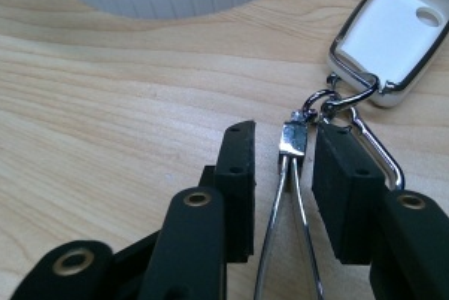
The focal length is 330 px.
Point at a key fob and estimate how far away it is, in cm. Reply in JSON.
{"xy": [394, 33], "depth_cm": 13.8}
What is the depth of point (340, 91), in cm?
13.9
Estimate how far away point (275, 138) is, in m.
0.132
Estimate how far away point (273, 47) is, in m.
0.156
